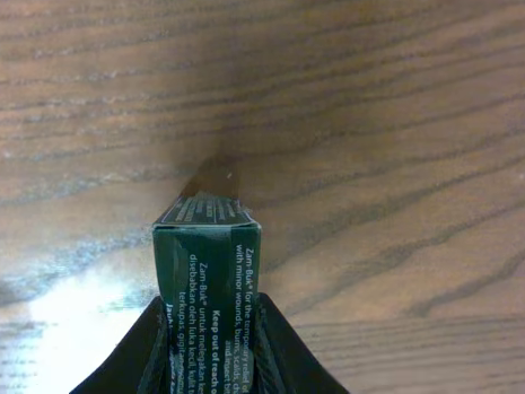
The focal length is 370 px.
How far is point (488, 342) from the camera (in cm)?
14.8
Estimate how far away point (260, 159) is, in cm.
14.2
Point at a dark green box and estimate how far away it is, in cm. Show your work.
Position in the image: (207, 231)
Edge pixels: (160, 294), (256, 294)
Size in pixels = 256 − 160 = 96 px
Physical size ≈ 2.0 cm
Distance = focal length × physical size / size in pixels = 370 × 2.0 / 96 = 7.7 cm
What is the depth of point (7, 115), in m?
0.140
